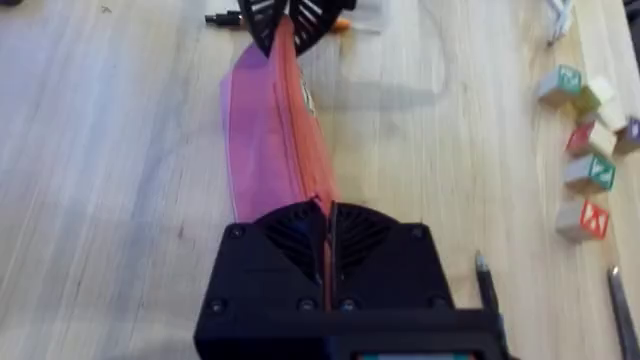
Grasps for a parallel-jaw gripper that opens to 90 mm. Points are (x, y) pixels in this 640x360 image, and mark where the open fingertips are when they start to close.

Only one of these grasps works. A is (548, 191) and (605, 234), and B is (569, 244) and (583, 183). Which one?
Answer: A

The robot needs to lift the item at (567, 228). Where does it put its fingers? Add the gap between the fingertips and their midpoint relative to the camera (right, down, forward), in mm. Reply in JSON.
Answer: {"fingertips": [[544, 203], [604, 241]], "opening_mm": 77, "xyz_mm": [260, 50, 380]}

